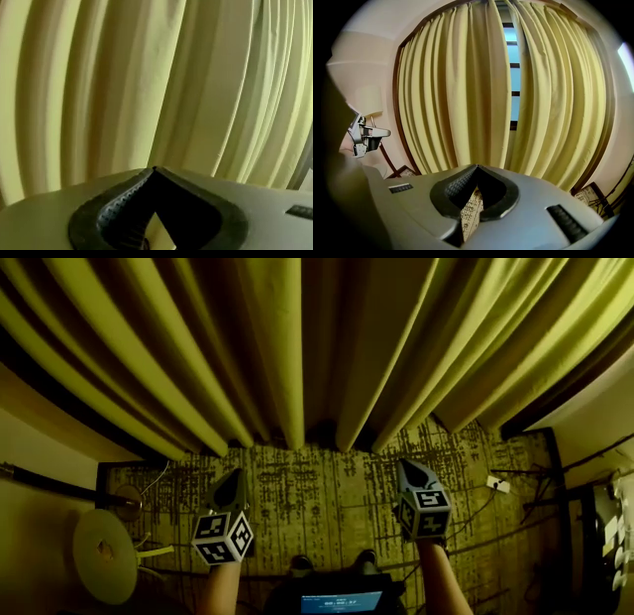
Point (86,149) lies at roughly 20.6 inches from the camera.
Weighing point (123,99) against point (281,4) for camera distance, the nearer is point (123,99).
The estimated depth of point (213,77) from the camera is 22.7 inches.
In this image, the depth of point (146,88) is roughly 17.9 inches.
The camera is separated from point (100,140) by 20.6 inches.
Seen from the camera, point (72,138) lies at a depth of 19.2 inches.
